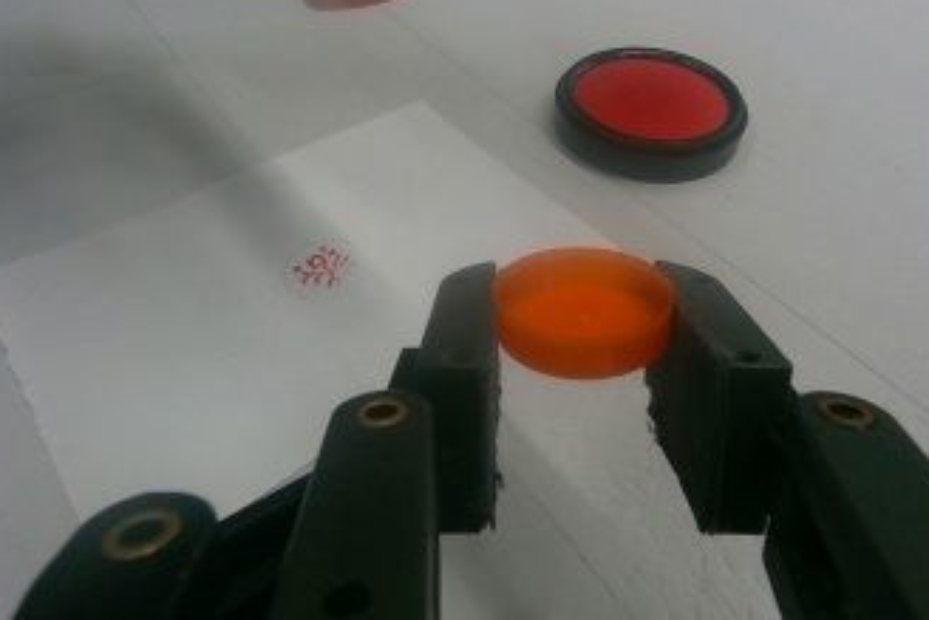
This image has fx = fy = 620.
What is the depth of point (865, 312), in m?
0.17
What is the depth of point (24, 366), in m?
0.15
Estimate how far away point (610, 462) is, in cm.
14.1
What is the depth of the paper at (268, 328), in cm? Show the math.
True size ~ 14.8 cm
Opposite edges: (38, 420), (565, 212)
Size in the image = sqrt((565 - 38)**2 + (420 - 212)**2) = 567 px
Depth = focal length * true size / size in the image = 620 * 14.8 / 567 = 16.2 cm
